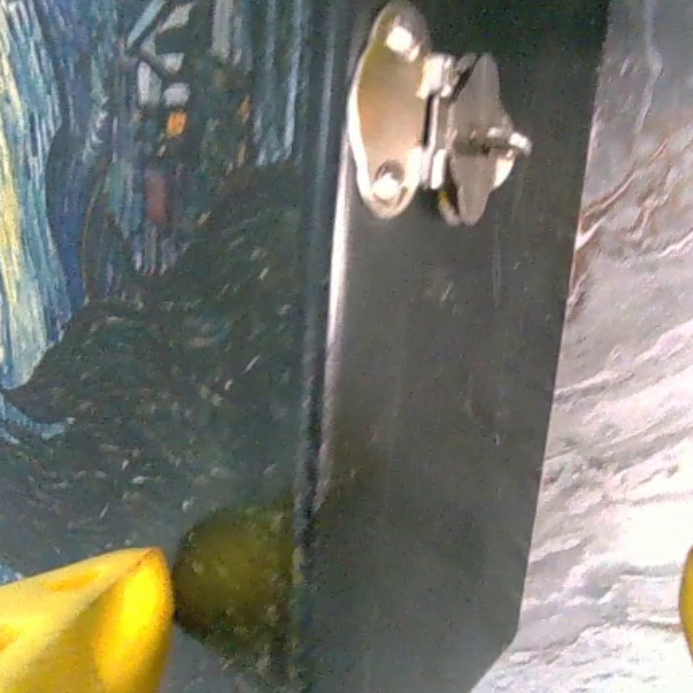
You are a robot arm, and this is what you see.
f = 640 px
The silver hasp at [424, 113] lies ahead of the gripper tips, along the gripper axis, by 0.9 cm.
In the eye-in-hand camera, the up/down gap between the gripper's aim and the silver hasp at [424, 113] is 6.5 cm up.
